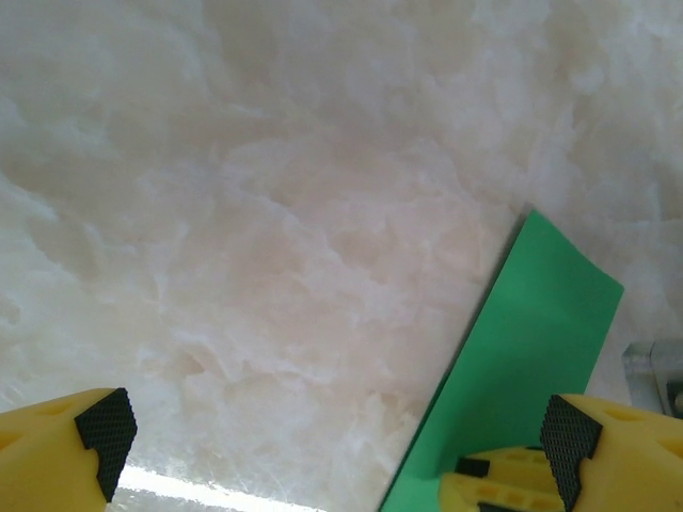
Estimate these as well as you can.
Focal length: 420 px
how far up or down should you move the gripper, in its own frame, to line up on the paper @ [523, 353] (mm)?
Move the gripper 78 mm down.
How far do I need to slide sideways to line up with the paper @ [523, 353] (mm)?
Estimate: 104 mm right.
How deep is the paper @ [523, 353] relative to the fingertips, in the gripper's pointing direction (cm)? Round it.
12 cm ahead.
